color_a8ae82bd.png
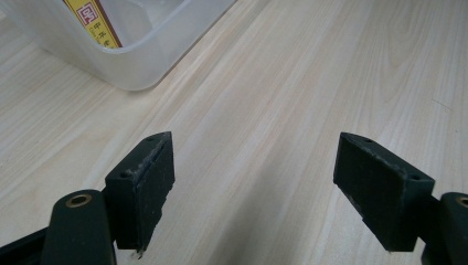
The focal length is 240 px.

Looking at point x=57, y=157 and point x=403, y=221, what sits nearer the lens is point x=403, y=221.
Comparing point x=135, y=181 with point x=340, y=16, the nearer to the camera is point x=135, y=181.
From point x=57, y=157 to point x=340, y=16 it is 27.9 cm.
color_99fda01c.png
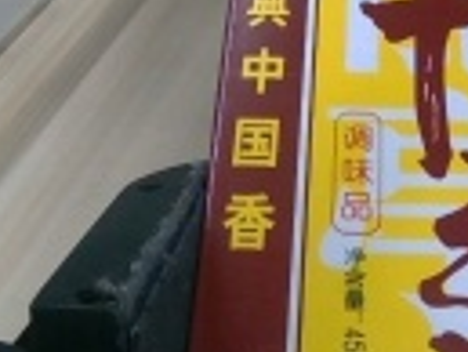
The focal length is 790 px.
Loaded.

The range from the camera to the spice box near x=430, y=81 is 8.6 cm.
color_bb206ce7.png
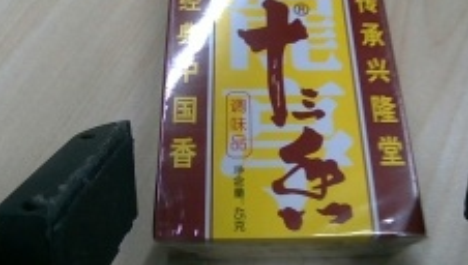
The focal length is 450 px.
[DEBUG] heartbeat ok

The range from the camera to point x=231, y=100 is 10.3 cm.
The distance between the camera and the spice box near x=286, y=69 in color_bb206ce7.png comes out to 10.6 cm.
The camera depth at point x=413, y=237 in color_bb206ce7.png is 9.1 cm.
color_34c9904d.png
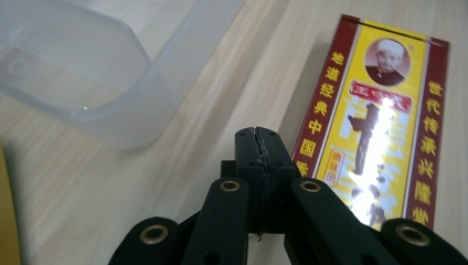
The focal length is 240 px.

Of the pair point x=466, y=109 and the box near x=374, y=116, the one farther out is point x=466, y=109.
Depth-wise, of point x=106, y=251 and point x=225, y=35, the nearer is point x=106, y=251.
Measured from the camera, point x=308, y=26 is 16.5 cm away.
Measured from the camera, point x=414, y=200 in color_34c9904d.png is 9.6 cm away.
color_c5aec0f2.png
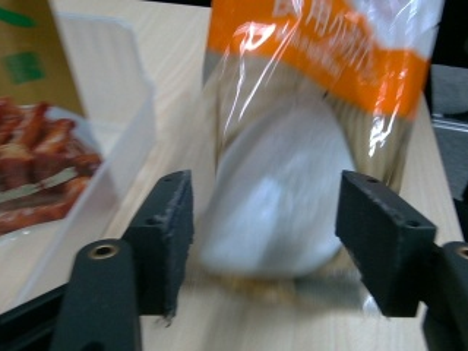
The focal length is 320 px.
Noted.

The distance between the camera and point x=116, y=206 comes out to 21.8 cm.
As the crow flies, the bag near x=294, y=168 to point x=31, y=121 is 13.6 cm.
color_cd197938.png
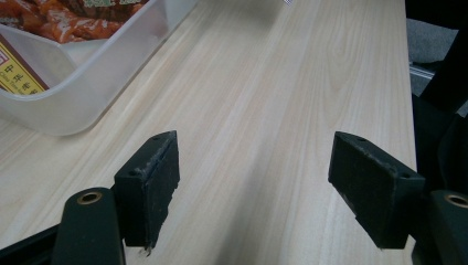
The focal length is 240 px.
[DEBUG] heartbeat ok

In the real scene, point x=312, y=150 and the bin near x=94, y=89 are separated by 15.8 cm, point to point.
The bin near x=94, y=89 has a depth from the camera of 15.5 cm.
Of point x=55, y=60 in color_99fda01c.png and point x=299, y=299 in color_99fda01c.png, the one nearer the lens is point x=299, y=299 in color_99fda01c.png.
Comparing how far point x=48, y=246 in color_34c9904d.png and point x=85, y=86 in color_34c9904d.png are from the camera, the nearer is point x=48, y=246 in color_34c9904d.png.
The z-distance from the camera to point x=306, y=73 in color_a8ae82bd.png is 20.4 cm.
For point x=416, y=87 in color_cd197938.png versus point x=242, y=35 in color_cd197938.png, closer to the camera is point x=242, y=35 in color_cd197938.png.
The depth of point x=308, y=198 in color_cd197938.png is 15.8 cm.
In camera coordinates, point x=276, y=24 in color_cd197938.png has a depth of 26.6 cm.
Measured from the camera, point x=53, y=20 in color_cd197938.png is 18.8 cm away.
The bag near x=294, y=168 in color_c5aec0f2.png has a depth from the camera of 15.0 cm.
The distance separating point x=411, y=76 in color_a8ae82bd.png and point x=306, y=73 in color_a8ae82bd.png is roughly 9.2 cm.
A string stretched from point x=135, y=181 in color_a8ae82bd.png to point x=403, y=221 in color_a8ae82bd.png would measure 7.6 cm.
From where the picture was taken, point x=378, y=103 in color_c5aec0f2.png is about 15.2 cm away.
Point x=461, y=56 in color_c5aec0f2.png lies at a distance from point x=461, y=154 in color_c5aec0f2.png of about 36.5 cm.
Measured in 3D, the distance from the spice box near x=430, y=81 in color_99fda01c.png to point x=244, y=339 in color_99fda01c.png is 3.4 cm.
